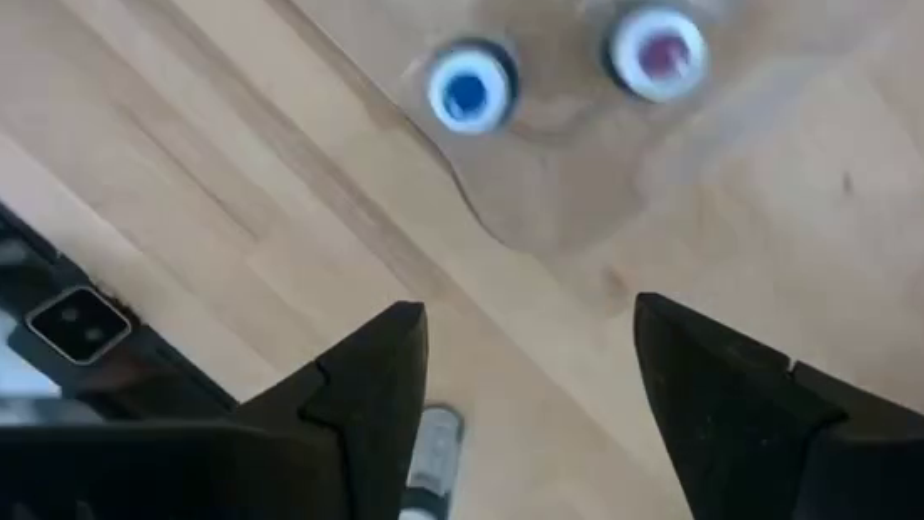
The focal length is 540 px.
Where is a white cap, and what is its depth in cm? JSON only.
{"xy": [651, 24], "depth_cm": 25.2}
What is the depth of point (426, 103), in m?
0.278
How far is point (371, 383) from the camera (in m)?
0.068
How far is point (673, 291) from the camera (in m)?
0.306
